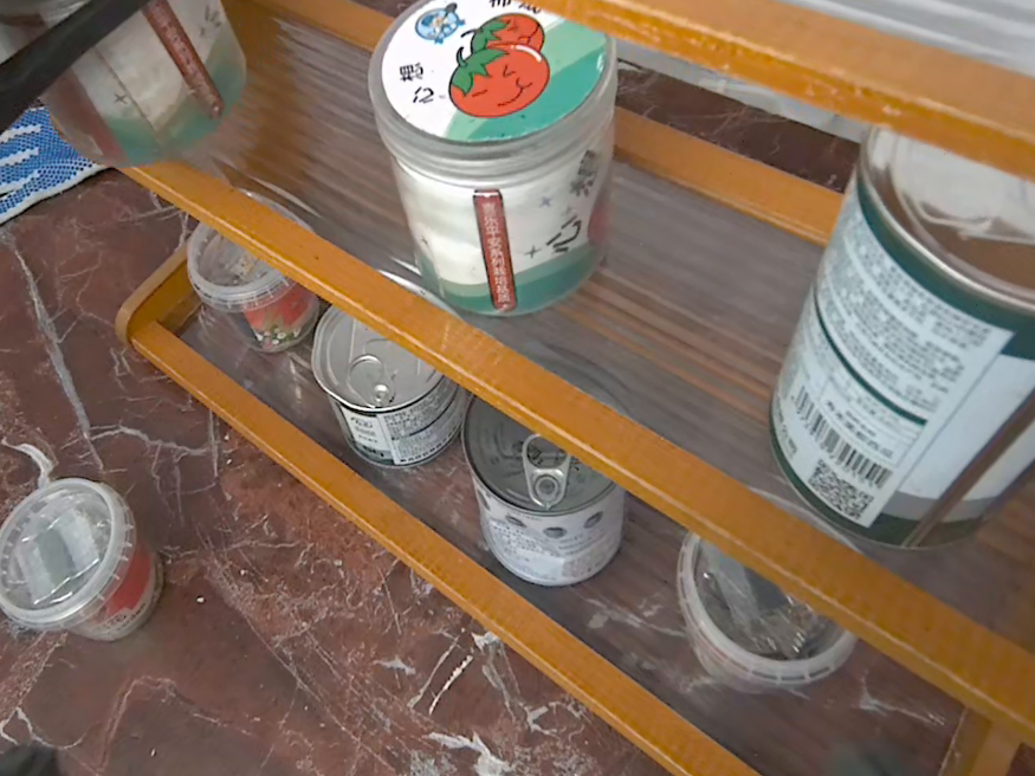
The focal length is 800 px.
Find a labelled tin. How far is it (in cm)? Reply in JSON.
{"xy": [399, 405], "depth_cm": 39.0}
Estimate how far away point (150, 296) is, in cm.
50.6
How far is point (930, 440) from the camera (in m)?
0.198
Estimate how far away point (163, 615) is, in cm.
43.5
